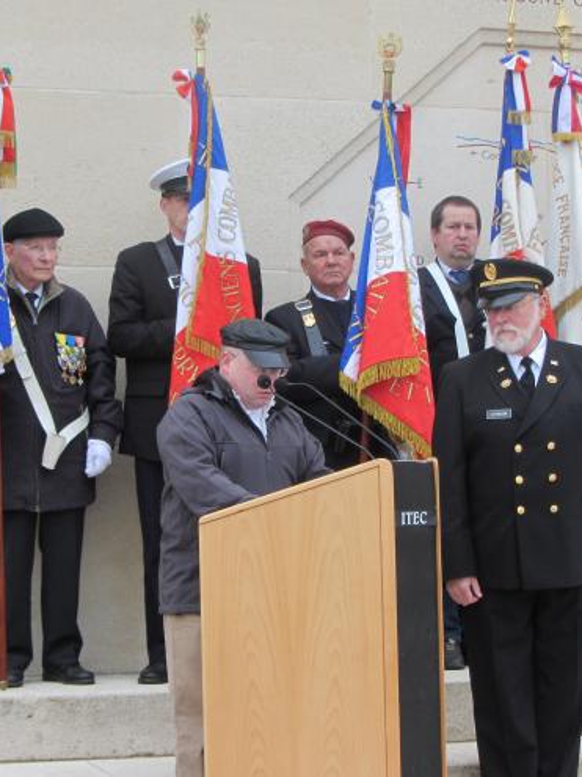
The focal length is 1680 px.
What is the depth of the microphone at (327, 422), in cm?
504.3
